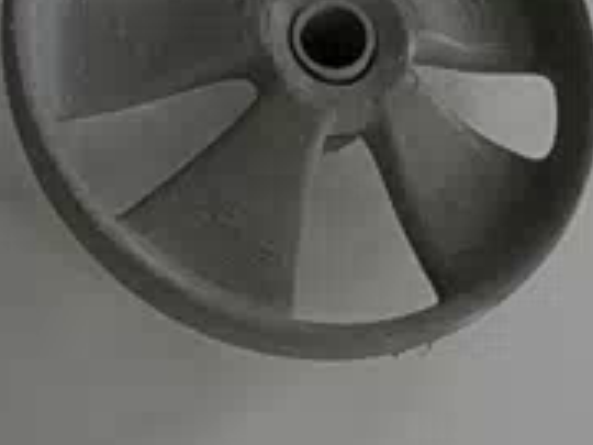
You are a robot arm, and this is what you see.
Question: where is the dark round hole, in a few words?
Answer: in the middle of the hub

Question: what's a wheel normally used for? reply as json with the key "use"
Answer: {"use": "turning on an axle so something can roll or spin"}

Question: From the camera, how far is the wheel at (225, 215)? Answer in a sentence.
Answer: The scene depth at the wheel at (225, 215) is 32.4cm.

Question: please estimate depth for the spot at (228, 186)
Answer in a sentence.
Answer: Measured from the camera, the spot at (228, 186) is 32.5cm away.

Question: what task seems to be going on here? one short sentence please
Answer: it looks like a spoked part is being viewed up close, maybe to inspect it.

